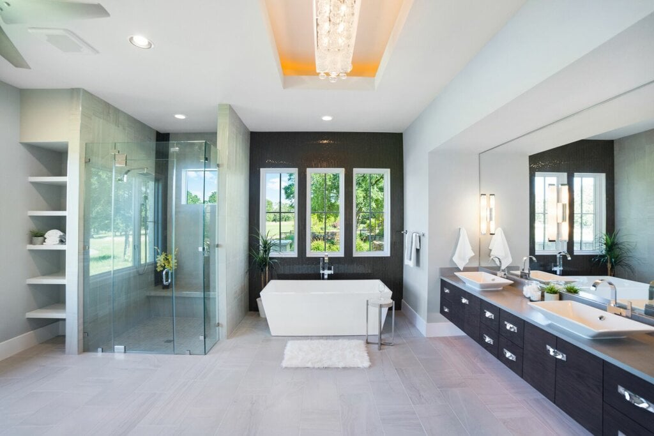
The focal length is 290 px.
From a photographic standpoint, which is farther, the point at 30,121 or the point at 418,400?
the point at 30,121

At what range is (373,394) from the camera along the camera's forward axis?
239 centimetres

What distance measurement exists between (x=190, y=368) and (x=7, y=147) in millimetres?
2896

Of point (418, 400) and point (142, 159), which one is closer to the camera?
point (418, 400)

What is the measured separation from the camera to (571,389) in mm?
1656

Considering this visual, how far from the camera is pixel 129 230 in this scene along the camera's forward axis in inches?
126

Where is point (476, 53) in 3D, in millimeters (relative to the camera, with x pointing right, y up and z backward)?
(1229, 1347, -2383)

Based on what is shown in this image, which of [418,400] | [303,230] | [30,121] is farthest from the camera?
[303,230]

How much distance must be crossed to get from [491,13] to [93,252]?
13.8 feet

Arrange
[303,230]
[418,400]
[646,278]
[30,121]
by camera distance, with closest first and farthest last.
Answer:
1. [646,278]
2. [418,400]
3. [30,121]
4. [303,230]

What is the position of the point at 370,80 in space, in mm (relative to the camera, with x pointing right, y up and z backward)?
(455, 1449, -3064)

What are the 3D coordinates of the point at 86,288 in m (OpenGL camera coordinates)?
(-2.59, -0.76, -3.13)

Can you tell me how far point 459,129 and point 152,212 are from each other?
3293 mm

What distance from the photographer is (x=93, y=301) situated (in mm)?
3158

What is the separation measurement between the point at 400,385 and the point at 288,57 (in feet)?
10.8

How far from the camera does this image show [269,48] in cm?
235

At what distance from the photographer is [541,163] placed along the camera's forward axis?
8.68 feet

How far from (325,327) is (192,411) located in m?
1.68

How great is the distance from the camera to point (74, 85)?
3.00 meters

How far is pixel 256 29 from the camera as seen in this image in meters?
2.12

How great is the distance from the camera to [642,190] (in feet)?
6.07

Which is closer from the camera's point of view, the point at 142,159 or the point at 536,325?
the point at 536,325

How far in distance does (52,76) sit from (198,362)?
3128 millimetres
